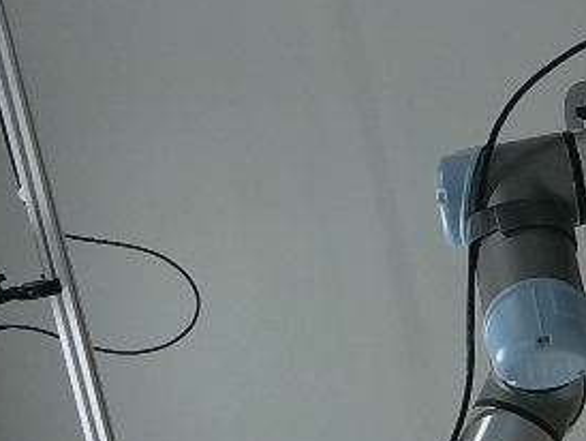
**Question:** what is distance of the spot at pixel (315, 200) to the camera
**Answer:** From the lens, the spot at pixel (315, 200) is about 2.55 metres away.

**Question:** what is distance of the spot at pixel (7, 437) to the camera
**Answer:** From the lens, the spot at pixel (7, 437) is about 2.68 metres away.

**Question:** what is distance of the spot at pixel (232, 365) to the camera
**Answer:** From the lens, the spot at pixel (232, 365) is about 2.62 metres away.

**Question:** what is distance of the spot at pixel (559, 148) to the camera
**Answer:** From the lens, the spot at pixel (559, 148) is about 0.73 metres away.

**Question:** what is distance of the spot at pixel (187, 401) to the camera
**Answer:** From the lens, the spot at pixel (187, 401) is about 2.65 metres away.

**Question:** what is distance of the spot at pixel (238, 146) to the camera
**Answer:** From the lens, the spot at pixel (238, 146) is about 2.57 metres away.

